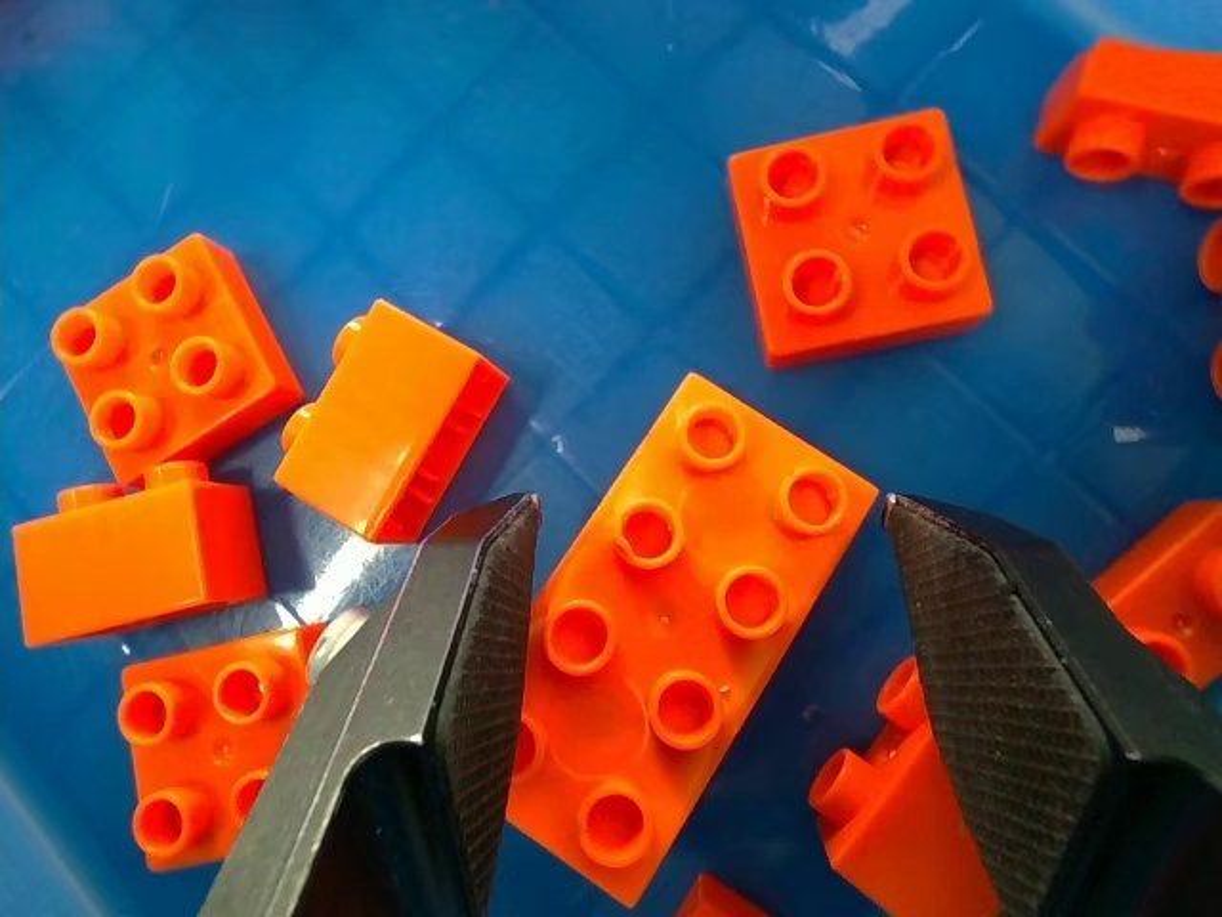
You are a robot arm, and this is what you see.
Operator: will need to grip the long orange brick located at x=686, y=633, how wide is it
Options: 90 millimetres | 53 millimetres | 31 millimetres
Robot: 31 millimetres
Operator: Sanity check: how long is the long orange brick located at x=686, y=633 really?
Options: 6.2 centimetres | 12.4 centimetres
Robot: 6.2 centimetres
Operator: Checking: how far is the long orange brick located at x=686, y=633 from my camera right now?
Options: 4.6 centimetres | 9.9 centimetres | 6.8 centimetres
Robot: 9.9 centimetres
